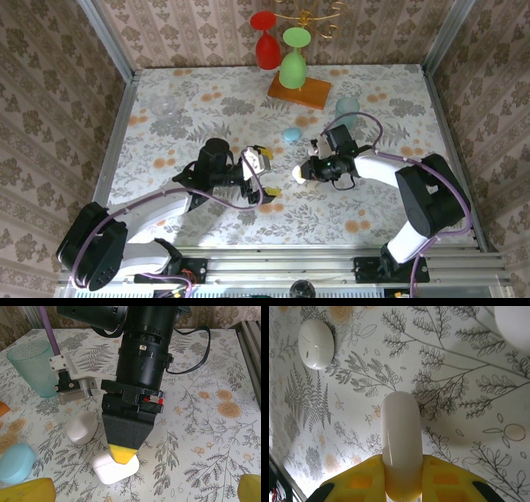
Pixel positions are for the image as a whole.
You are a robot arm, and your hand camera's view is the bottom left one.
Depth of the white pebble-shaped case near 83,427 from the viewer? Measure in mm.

292 millimeters

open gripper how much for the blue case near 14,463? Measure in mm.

46 millimeters

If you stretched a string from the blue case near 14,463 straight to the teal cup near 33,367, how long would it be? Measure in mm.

169 millimeters

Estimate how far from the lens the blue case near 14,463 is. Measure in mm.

255 millimeters

